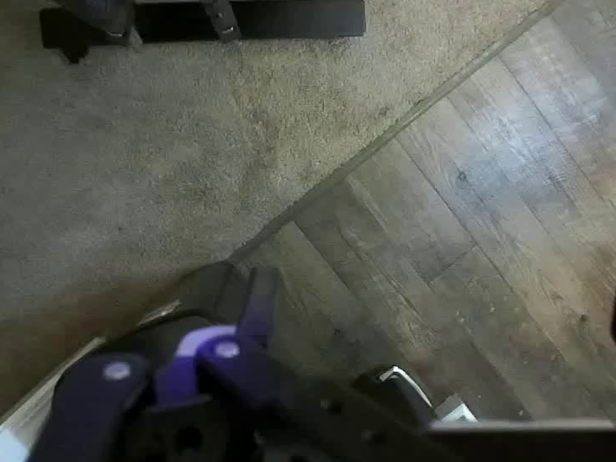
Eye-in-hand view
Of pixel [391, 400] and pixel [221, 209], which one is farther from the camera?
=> pixel [221, 209]
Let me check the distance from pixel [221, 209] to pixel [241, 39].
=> roughly 0.38 m
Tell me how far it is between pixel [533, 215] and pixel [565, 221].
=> roughly 0.08 m
